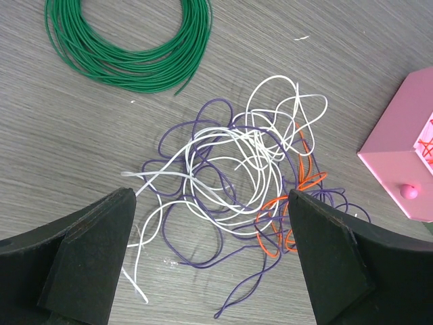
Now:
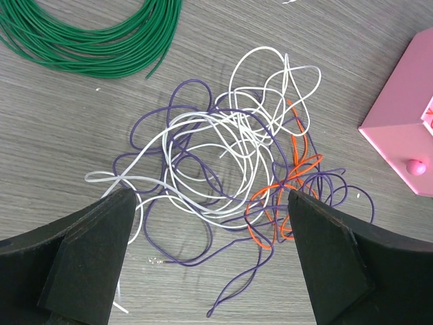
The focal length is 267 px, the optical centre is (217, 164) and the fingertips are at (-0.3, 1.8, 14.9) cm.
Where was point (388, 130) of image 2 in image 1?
[383, 156]
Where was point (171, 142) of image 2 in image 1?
[194, 152]
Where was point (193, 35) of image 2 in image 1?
[217, 61]
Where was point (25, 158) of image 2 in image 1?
[64, 157]
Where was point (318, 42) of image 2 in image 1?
[324, 74]
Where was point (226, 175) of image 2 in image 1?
[238, 186]
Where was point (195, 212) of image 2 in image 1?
[209, 218]
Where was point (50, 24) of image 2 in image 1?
[99, 44]
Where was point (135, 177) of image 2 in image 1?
[159, 182]
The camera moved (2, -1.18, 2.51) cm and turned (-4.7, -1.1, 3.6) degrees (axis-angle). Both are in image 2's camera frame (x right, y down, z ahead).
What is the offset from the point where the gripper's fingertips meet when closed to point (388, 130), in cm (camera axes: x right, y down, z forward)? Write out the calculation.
Match in image 1: (383, 156)
Lens distortion: small
Corrected for the turn = (383, 156) rotated by (4.7, 1.1, -3.6) degrees = (390, 123)
Parallax in y = 123 - 130 = -7 px, too small to triangulate
Depth ~ 29.3 cm
Right of the camera ~ 19.0 cm
Down from the camera ~ -3.8 cm
Offset = (right, down, depth) - fingertips = (19.0, -3.8, 29.3) - (-0.3, 1.8, 14.9) = (19.3, -5.6, 14.4) cm
Between the fingers? no
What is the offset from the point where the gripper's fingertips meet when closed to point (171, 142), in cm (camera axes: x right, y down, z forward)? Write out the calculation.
Match in image 1: (194, 152)
Lens distortion: small
Corrected for the turn = (194, 152) rotated by (4.7, 1.1, -3.6) degrees = (198, 131)
Parallax in x = 198 - 171 = 27 px
Pixels from centre = 198 - 217 = -19 px
Depth = (focal length * move right - pixels from centre * move ahead) / parallax = (267 * 2 - (-19) * 2.51) / 27 = (534 - (-47.69)) / 27 = 581.69 / 27 = 21.5 cm
Right of the camera = (x - centre x) * depth / focal length = (171 - 217) * 21.5 / 267 = -3.7 cm
Down from the camera = (y - centre y) * depth / focal length = (142 - 164) * 21.5 / 267 = -1.8 cm
Offset = (right, down, depth) - fingertips = (-3.7, -1.8, 21.5) - (-0.3, 1.8, 14.9) = (-3.4, -3.6, 6.6) cm
Between the fingers? no
